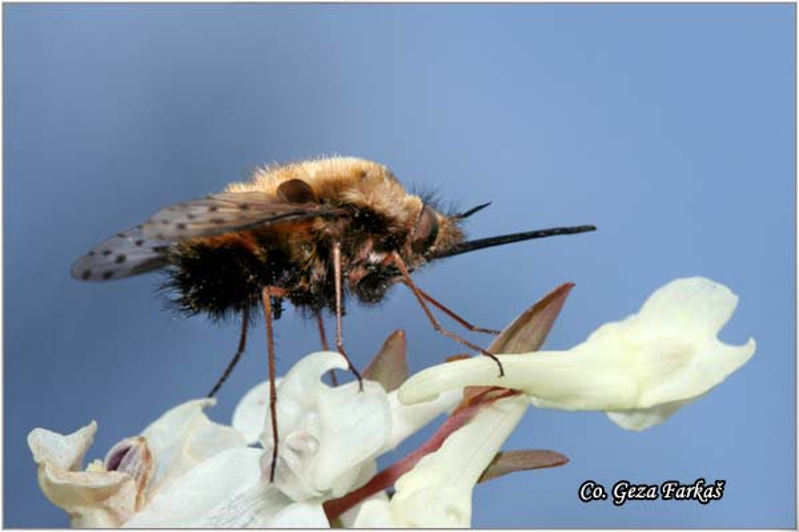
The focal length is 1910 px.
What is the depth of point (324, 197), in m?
0.078
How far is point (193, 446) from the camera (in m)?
0.077
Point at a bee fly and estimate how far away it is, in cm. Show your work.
Location: (296, 249)
Endpoints: (72, 269), (591, 229)
Span in pixels = √((591 - 72)² + (269 - 229)²) = 521 px
True span ≈ 2.1 cm
Depth = focal length × true span / span in pixels = 1910 × 2.1 / 521 = 7.7 cm
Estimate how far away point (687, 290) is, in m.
0.073
